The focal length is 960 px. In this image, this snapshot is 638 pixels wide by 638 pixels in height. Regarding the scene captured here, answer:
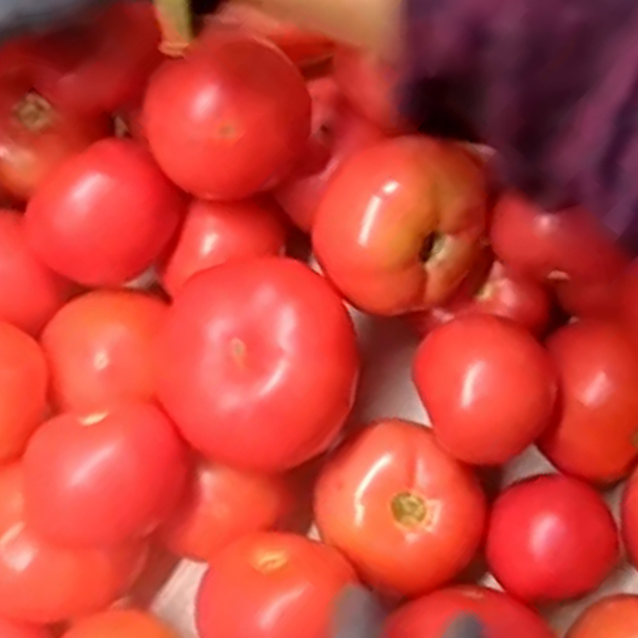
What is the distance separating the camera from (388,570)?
431 mm

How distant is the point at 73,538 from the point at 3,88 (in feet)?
0.740

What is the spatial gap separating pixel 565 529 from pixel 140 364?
0.686 feet

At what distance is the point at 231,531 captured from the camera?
44.0cm

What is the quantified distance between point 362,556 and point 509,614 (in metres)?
0.074

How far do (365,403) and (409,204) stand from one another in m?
0.132

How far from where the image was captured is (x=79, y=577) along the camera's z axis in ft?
1.414

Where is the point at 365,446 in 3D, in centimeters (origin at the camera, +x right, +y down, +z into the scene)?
(2.2, 5.9, 44.9)

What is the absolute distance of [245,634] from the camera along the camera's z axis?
40.3cm

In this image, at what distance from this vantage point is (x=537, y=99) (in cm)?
31.4

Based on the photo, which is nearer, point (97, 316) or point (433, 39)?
point (433, 39)

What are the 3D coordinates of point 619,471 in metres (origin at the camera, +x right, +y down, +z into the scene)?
(0.141, 0.071, 0.451)

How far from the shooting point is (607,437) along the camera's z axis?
43.8 centimetres

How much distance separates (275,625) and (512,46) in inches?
9.73

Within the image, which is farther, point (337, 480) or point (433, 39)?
point (337, 480)

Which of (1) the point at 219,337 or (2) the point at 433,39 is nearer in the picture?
(2) the point at 433,39

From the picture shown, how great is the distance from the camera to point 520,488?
0.455m

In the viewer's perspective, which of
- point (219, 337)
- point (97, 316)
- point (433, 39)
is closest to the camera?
point (433, 39)

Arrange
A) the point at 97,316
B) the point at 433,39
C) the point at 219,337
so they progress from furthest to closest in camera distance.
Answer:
the point at 97,316 > the point at 219,337 > the point at 433,39

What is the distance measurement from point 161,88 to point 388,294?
0.131m

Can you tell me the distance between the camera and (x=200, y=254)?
1.509 feet

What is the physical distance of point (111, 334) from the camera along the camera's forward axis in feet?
1.486

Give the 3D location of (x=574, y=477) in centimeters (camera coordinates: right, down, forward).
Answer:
(12.1, 7.5, 45.4)
